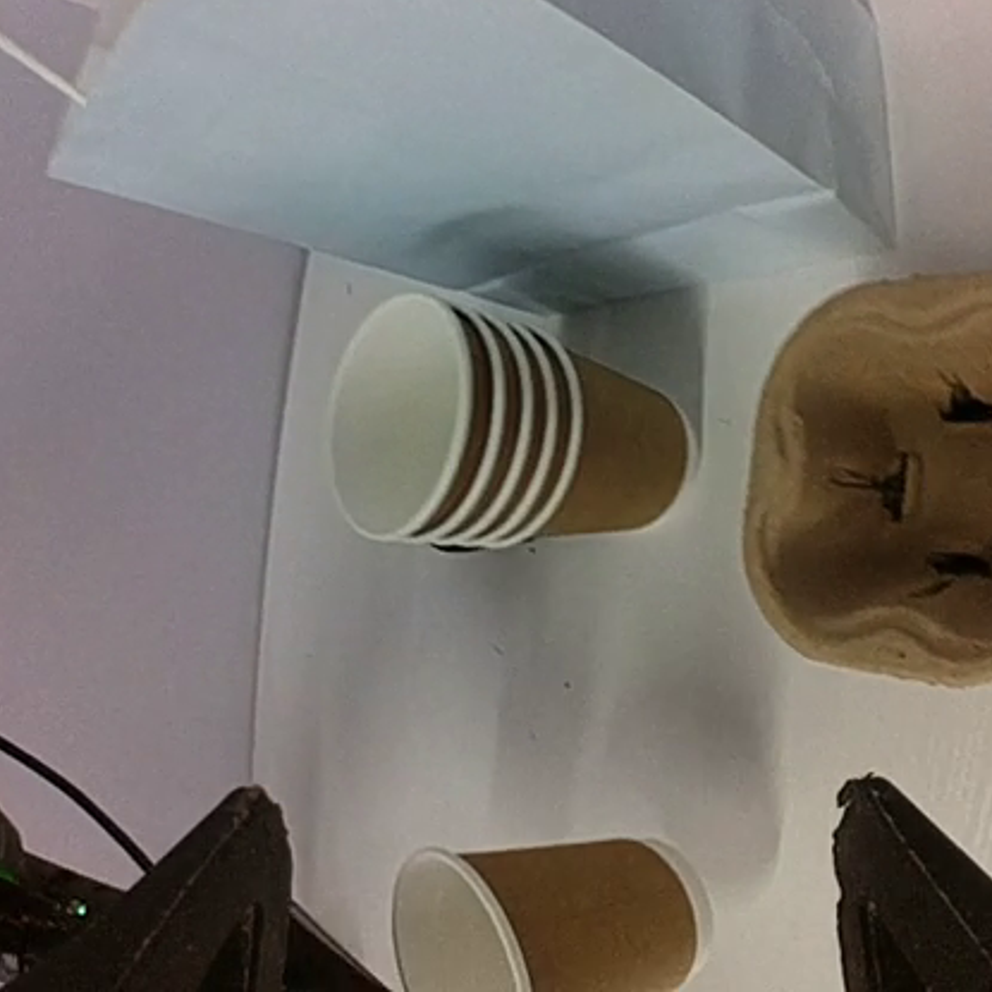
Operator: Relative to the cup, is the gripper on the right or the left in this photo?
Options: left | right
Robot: left
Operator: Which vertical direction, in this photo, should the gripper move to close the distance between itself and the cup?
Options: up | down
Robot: down
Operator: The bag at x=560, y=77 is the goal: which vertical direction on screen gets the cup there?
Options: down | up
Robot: up
